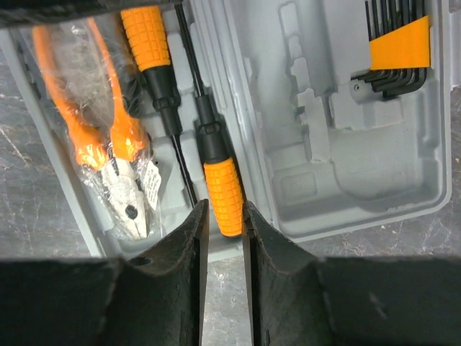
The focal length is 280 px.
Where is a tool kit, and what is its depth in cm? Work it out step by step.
Position in the image: (305, 108)
Endpoints: (38, 130), (449, 130)
Size in the image = 449 − 38 = 411 px
Actual size ≈ 27.3 cm
Depth = focal length × actual size / size in the image = 280 × 27.3 / 411 = 18.6 cm
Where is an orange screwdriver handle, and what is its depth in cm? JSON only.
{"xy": [226, 196], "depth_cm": 18.6}
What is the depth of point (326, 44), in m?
0.17
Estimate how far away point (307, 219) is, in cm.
19.7
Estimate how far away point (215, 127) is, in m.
0.17
